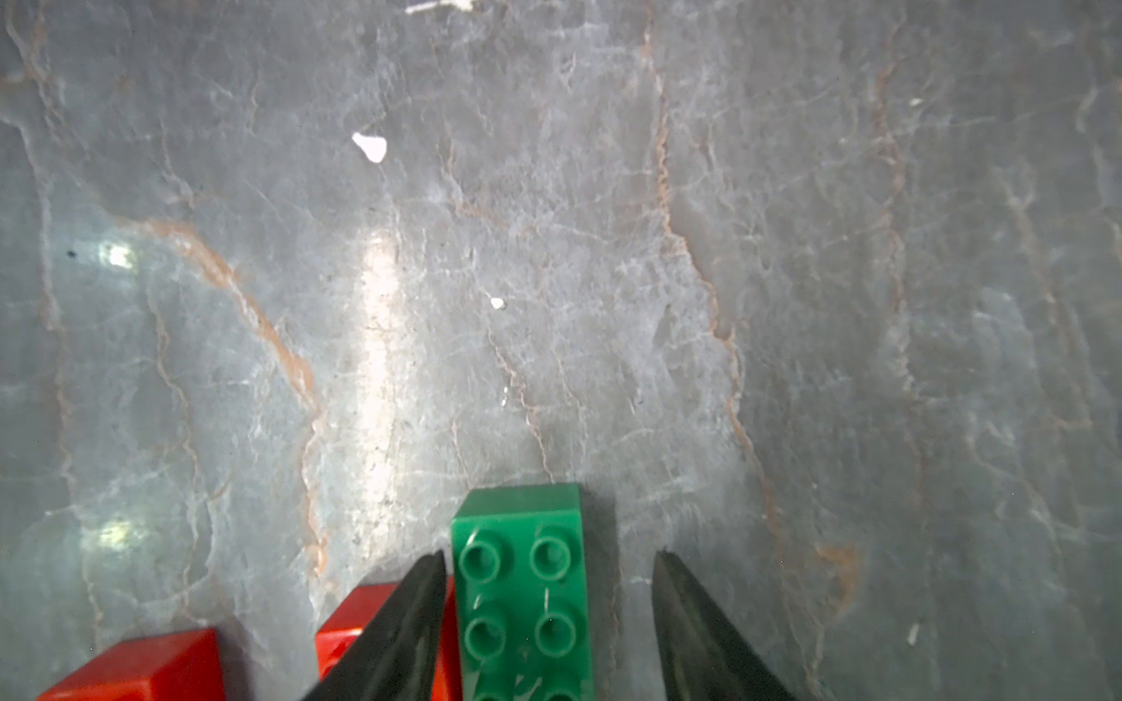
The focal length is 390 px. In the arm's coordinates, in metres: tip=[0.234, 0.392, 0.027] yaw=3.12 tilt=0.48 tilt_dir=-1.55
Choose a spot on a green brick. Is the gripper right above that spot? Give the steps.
Green brick: pixel (521, 606)
Where the gripper would land: (553, 574)
Error right in the picture ≈ -0.007 m
Error up in the picture ≈ -0.003 m
Picture right, in the arm's axes = (cos(yaw), sin(yaw)) = (cos(3.12), sin(3.12)) = (-1.000, 0.022)
Picture up, in the arm's axes = (-sin(yaw), cos(yaw)) = (-0.022, -1.000)
Move = error right * picture right + error up * picture up = -0.007 * (-1.000, 0.022) + (-0.003) * (-0.022, -1.000) = (0.007, 0.003) m
Goal = tip + move = (0.234, 0.392) + (0.007, 0.003) = (0.241, 0.395) m
Distance to move = sqrt(0.007^2 + 0.003^2) = 0.008 m
Lined up (within 0.02 m)? 0.008 < 0.02, so yes
